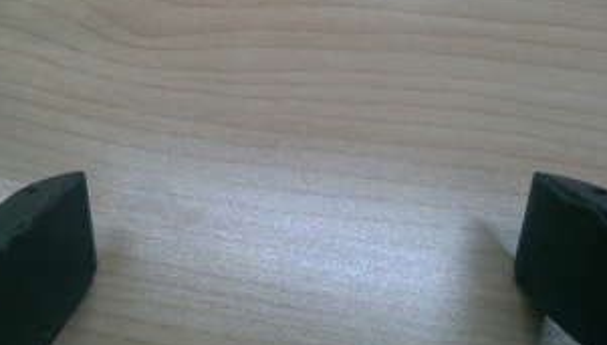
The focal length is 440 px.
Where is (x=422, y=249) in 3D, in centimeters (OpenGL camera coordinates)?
(2.7, -1.8, -10.4)

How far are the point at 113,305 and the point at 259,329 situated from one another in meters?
0.032

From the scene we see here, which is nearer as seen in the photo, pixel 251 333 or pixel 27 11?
pixel 251 333

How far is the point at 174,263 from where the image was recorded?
98 mm

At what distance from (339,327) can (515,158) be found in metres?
0.062

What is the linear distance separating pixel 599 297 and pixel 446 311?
32 millimetres

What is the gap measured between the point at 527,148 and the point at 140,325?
4.08 inches

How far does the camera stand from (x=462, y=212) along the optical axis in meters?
0.109

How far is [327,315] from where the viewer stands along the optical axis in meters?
0.096

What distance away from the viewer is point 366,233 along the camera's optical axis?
0.105m

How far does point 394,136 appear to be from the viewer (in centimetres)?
11.6

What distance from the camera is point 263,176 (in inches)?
4.27

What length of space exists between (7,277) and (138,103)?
66mm

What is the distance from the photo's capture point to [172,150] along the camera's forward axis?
109mm

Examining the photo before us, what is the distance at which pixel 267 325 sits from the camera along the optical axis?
0.094 m

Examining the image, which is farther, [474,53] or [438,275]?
[474,53]

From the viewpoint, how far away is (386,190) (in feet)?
0.359

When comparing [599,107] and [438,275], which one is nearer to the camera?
[438,275]

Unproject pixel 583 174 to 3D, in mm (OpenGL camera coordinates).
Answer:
(70, 0, -116)

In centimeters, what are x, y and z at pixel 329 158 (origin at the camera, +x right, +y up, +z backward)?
(0.6, 0.4, -11.2)

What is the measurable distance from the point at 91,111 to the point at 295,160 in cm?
5.6
